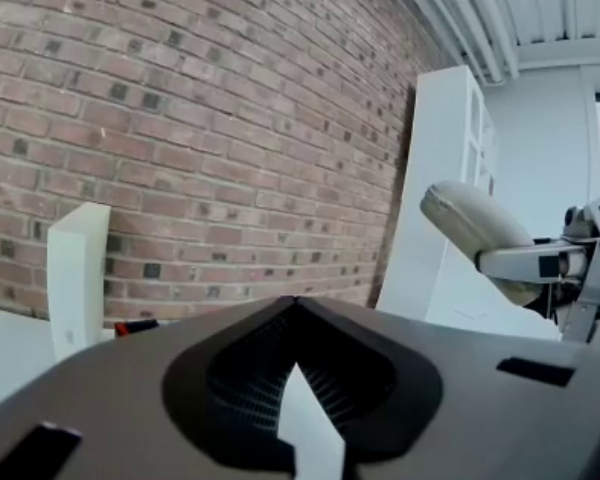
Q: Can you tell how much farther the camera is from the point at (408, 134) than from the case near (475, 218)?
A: Relative to the camera, the point at (408, 134) is deeper than the case near (475, 218) by 0.857 metres.
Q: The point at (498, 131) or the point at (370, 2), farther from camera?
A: Of the two, the point at (498, 131) and the point at (370, 2), the farther is the point at (498, 131).
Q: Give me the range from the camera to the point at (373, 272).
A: Seen from the camera, the point at (373, 272) lies at a depth of 1.141 metres.
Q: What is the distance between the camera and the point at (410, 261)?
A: Seen from the camera, the point at (410, 261) lies at a depth of 0.976 metres.
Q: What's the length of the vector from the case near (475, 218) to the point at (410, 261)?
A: The straight-line distance between the case near (475, 218) and the point at (410, 261) is 0.852 metres.
